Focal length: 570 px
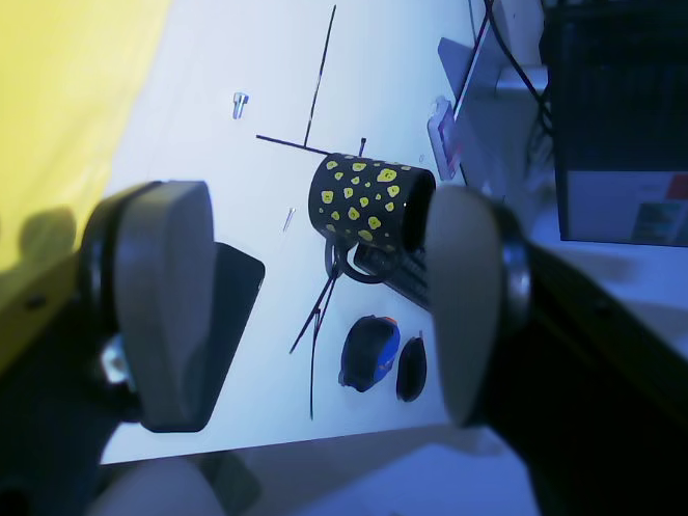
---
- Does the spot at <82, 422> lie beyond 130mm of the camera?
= no
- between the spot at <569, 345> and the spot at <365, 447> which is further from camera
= spot at <365, 447>
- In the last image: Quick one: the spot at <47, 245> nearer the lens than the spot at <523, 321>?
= no
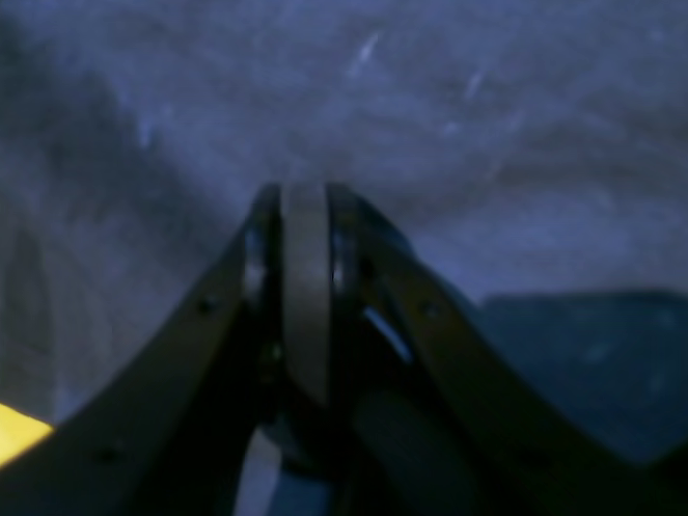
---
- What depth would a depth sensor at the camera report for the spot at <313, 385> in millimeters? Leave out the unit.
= 94
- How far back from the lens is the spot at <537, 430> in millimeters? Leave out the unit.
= 64
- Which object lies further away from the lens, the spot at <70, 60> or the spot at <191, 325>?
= spot at <70, 60>
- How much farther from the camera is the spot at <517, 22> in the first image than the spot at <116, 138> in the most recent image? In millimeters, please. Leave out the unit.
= 806
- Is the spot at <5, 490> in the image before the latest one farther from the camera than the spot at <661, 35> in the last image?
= no
